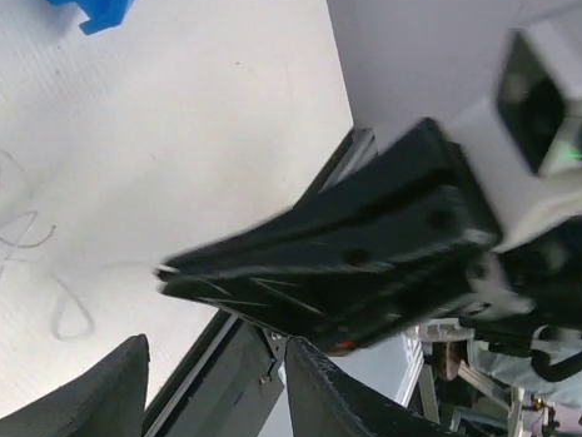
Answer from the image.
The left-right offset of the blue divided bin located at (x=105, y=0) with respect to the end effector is 6.8 centimetres to the left.
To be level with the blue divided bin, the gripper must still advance 23.5 centimetres.
